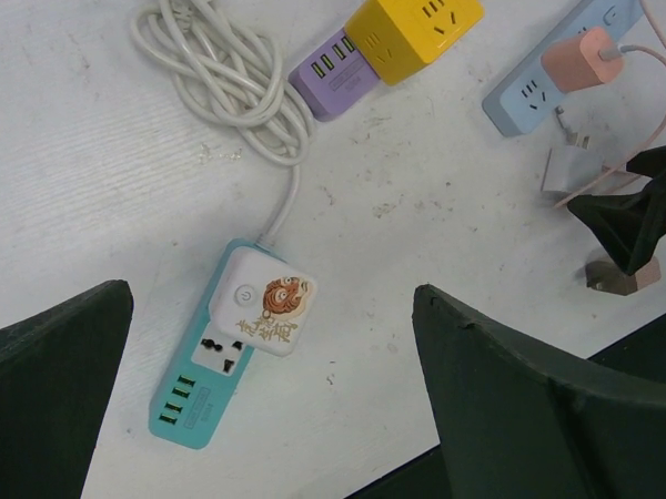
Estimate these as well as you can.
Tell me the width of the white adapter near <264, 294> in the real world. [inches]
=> I'd put it at 2.4 in.
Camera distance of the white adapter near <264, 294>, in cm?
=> That's 30.1 cm.
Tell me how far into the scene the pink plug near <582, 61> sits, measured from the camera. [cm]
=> Its depth is about 37.1 cm.
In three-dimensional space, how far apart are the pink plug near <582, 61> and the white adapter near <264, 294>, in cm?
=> 30.7 cm or so.
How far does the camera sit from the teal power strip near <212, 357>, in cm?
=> I'd say 35.9 cm.
